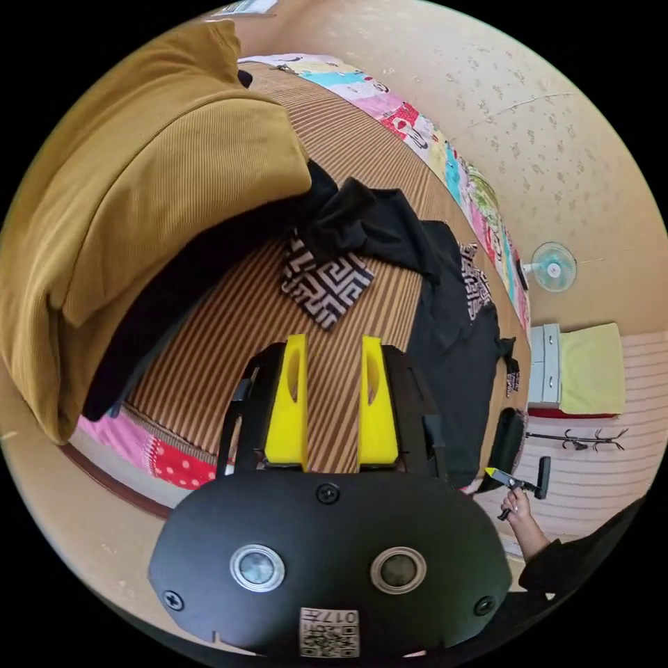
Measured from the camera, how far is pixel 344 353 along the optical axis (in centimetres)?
21.2

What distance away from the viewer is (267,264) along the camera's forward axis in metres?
0.18

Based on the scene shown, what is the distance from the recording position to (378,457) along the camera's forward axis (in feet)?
0.20

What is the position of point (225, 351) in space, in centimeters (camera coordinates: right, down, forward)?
(-9.9, 1.0, 15.5)

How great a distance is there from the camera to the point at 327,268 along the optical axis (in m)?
0.20

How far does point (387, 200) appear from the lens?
0.27m

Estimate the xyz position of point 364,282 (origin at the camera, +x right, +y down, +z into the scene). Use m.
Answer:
(0.032, -0.069, 0.229)

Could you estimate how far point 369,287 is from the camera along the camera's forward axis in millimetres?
239

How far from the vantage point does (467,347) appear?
0.38 m

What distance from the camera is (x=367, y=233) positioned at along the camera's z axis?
244mm

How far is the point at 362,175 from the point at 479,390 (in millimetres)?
528

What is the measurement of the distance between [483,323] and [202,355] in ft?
1.94

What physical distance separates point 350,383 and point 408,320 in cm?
12.9

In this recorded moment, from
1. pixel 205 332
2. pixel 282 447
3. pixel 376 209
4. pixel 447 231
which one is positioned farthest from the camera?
pixel 447 231

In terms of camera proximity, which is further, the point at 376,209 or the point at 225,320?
the point at 376,209

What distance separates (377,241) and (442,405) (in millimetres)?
284

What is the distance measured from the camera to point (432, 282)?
1.000 ft

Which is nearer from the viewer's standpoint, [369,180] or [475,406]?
[369,180]

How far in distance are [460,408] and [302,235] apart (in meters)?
0.41

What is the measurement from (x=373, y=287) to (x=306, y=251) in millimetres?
100

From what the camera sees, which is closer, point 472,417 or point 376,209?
point 376,209

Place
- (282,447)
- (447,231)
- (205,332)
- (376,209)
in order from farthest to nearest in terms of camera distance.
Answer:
1. (447,231)
2. (376,209)
3. (205,332)
4. (282,447)

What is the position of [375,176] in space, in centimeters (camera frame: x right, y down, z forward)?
(6.9, -30.3, 28.2)
